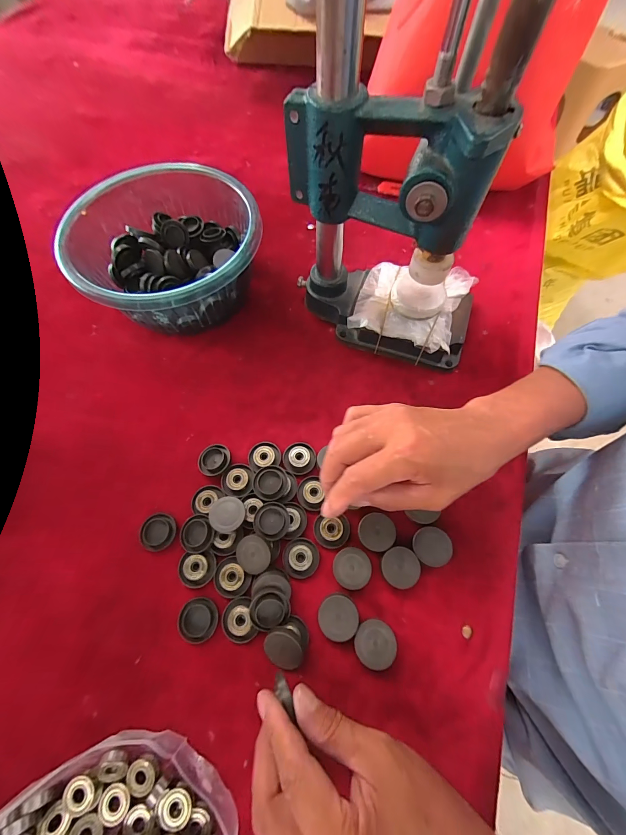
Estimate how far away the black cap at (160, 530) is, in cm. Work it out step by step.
Edges: (158, 513), (158, 551)
Real size ≈ 3.6 cm
Apparent size = 551 - 513 = 38 px
Focal length ≈ 320 px
Depth = focal length × real size / apparent size = 320 × 3.6 / 38 = 30.3 cm
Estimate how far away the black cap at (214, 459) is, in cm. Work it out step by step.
Edges: (215, 444), (215, 477)
Real size ≈ 3.4 cm
Apparent size = 477 - 444 = 33 px
Depth = focal length × real size / apparent size = 320 × 3.4 / 33 = 33.0 cm
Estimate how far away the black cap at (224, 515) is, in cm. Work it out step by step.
Edges: (208, 514), (245, 514)
Real size ≈ 3.5 cm
Apparent size = 245 - 208 = 37 px
Depth = focal length × real size / apparent size = 320 × 3.5 / 37 = 30.3 cm
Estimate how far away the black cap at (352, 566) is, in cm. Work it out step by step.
Edges: (352, 547), (352, 591)
Real size ≈ 3.9 cm
Apparent size = 591 - 547 = 44 px
Depth = focal length × real size / apparent size = 320 × 3.9 / 44 = 28.4 cm
